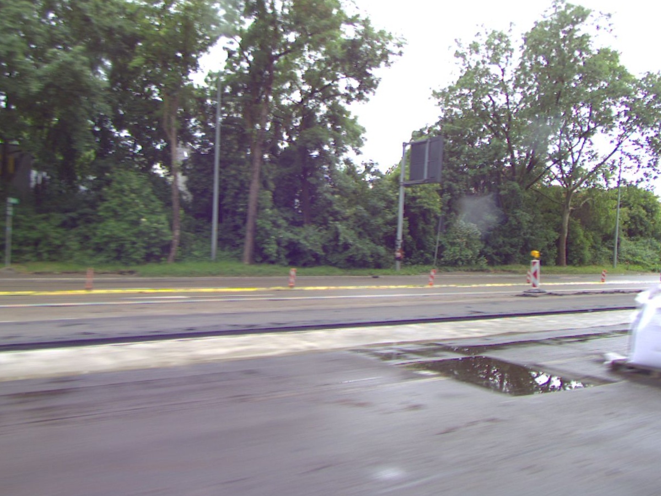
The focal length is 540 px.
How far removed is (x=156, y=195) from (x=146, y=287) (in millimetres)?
10439

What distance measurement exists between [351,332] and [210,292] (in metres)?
6.51

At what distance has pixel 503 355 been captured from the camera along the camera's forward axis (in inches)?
345

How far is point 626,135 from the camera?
43321 millimetres

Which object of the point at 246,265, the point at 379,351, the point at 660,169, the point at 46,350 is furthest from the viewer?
the point at 660,169

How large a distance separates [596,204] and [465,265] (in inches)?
877

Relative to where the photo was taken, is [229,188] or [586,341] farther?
[229,188]

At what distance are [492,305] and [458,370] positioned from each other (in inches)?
1017

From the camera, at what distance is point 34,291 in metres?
13.5

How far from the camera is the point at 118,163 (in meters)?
27.1

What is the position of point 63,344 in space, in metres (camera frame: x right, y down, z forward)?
(-3.94, 1.36, 7.58)

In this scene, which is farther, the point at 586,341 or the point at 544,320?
the point at 544,320

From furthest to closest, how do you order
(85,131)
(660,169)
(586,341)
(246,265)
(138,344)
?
(660,169) → (246,265) → (85,131) → (586,341) → (138,344)

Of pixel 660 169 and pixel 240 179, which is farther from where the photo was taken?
pixel 660 169

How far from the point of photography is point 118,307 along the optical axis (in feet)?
35.2

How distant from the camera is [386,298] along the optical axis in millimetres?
15404

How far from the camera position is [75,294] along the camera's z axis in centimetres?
1316

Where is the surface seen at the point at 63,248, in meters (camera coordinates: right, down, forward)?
(-11.67, 0.01, 22.51)

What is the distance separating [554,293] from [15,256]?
68.9 ft

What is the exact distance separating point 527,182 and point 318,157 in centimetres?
2342

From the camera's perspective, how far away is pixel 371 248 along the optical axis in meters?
31.4

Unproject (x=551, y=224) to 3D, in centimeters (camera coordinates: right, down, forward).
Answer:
(1811, -182, 4770)

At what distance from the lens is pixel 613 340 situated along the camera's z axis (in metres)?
10.5
